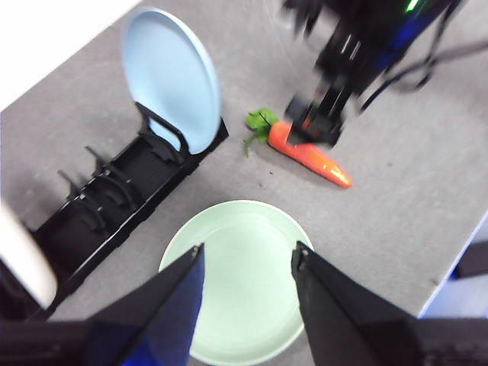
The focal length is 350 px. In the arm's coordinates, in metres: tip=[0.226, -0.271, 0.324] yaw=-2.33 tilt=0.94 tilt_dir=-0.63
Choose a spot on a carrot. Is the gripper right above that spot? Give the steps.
Carrot: at (313, 156)
Where the gripper would land: (300, 355)
Error right in the picture ≈ 0.042 m
Error up in the picture ≈ 0.242 m
Picture right, in the arm's axes = (cos(yaw), sin(yaw)) = (cos(-2.33), sin(-2.33)) = (-0.688, -0.725)
Picture up, in the arm's axes = (-sin(yaw), cos(yaw)) = (0.725, -0.688)
Move = error right × picture right + error up × picture up = 0.042 × (-0.688, -0.725) + 0.242 × (0.725, -0.688) = (0.147, -0.197) m
Goal = tip + move = (0.226, -0.271) + (0.147, -0.197) = (0.373, -0.468) m
Distance to move = √(0.147² + (-0.197)²) = 0.246 m
Lined up (within 0.02 m)? 0.246 ≥ 0.02, so no
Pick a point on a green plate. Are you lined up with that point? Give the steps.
Green plate: at (244, 313)
Where the gripper would land: (300, 355)
Error right in the picture ≈ -0.062 m
Error up in the picture ≈ 0.047 m
Picture right, in the arm's axes = (cos(yaw), sin(yaw)) = (cos(-2.33), sin(-2.33)) = (-0.688, -0.725)
Picture up, in the arm's axes = (-sin(yaw), cos(yaw)) = (0.725, -0.688)
Move = error right × picture right + error up × picture up = -0.062 × (-0.688, -0.725) + 0.047 × (0.725, -0.688) = (0.077, 0.013) m
Goal = tip + move = (0.226, -0.271) + (0.077, 0.013) = (0.303, -0.258) m
Distance to move = √(0.077² + 0.013²) = 0.078 m
Lined up (within 0.02 m)? 0.078 ≥ 0.02, so no
